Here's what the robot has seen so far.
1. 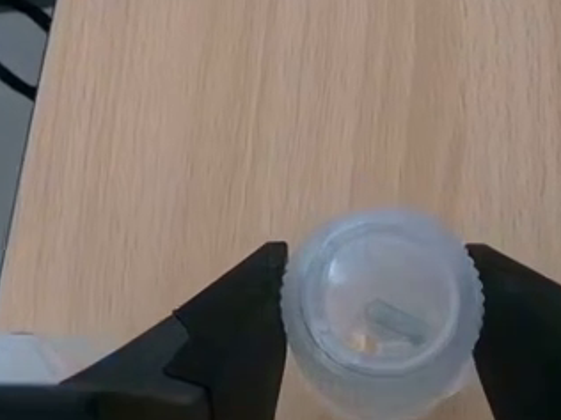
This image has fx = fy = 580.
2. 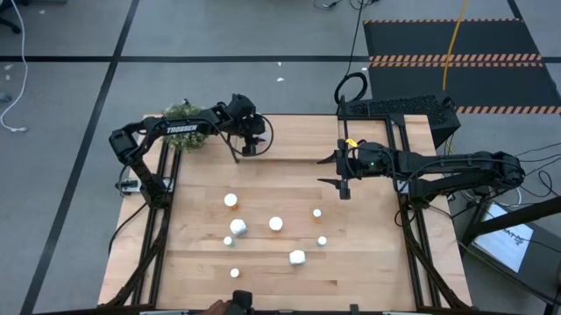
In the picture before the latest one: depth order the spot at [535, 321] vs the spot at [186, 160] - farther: the spot at [186, 160]
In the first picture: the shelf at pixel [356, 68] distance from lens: 6.5 inches
